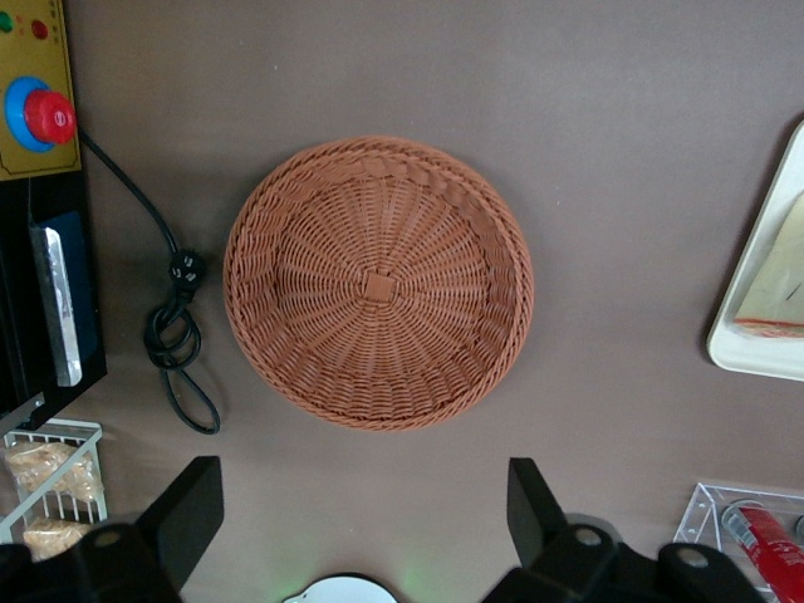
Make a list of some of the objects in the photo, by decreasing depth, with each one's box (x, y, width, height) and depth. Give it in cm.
plastic-wrapped bread: [23, 518, 69, 44], 62.6 cm
white wire basket: [673, 484, 131, 119], 60.8 cm
white wire basket: [0, 418, 107, 126], 59.7 cm
plastic-wrapped bread: [4, 442, 99, 61], 59.5 cm
red soda can: [721, 500, 83, 103], 53.8 cm
white rectangular tray: [707, 123, 97, 258], 51.7 cm
brown wicker basket: [225, 137, 308, 294], 49.8 cm

